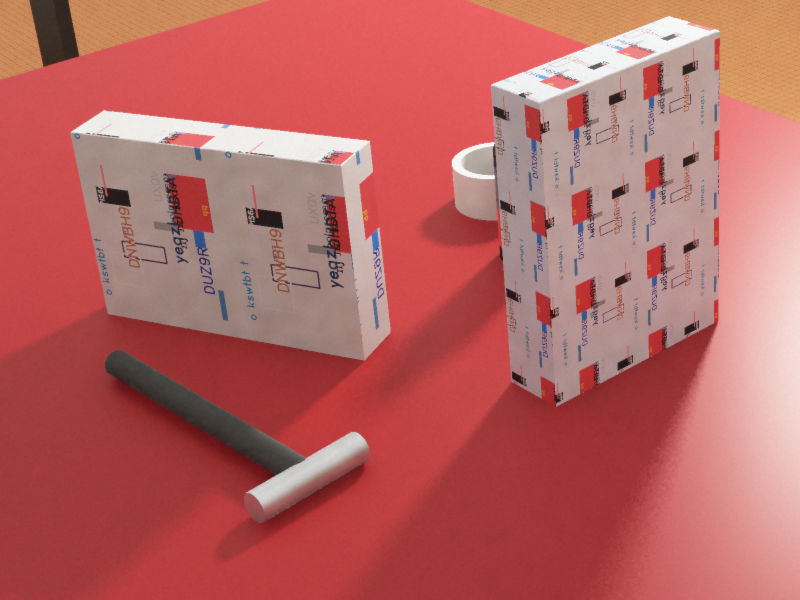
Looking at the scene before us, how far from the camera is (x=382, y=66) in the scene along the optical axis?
6.946 feet

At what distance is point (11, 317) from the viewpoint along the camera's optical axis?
1.600m

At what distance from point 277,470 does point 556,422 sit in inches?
9.38

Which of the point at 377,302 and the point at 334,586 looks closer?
the point at 334,586

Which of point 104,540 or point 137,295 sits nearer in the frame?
point 104,540

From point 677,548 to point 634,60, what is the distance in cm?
39.0

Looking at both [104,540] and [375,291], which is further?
[375,291]

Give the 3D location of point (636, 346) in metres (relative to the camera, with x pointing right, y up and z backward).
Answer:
(0.207, -0.041, -1.406)

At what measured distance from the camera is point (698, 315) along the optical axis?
1445 mm

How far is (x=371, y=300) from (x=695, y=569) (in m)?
0.426

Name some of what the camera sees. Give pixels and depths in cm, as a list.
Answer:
- box (236, 230): 145.7 cm

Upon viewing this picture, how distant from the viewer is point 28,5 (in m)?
5.455

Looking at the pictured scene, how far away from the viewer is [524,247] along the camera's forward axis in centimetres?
131.9

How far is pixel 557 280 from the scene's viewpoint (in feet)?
4.310

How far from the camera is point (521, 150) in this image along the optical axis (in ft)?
4.178

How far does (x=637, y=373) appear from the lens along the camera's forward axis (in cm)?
140.2

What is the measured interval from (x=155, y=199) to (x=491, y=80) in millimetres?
677

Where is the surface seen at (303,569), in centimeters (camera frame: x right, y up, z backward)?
(-7.2, -20.2, -120.6)
